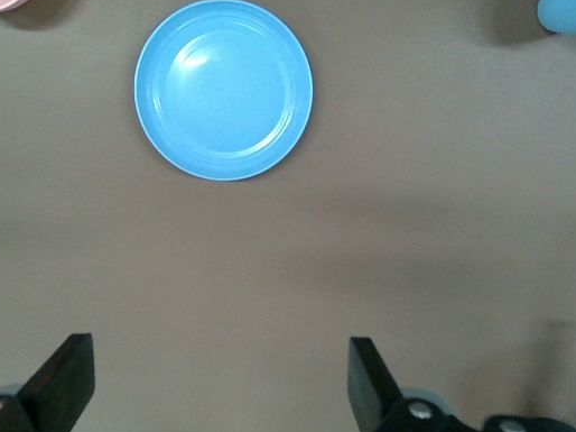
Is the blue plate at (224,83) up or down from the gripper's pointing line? up
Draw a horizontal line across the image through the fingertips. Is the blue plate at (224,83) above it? yes
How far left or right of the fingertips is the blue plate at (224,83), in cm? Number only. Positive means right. -1.9
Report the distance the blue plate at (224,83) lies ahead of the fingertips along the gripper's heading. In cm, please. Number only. 35.2
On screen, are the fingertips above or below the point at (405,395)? above
